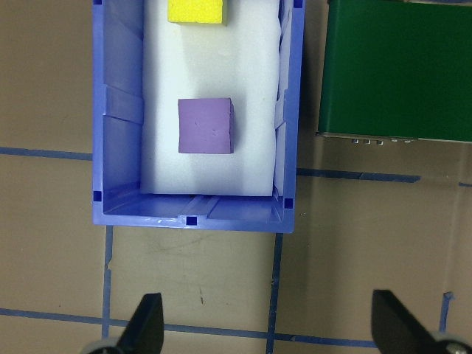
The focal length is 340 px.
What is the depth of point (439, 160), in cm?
45.2
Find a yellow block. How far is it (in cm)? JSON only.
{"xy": [195, 11], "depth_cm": 35.9}
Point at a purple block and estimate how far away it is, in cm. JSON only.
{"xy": [205, 125], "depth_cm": 37.1}
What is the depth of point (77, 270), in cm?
49.1
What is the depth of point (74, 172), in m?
0.478
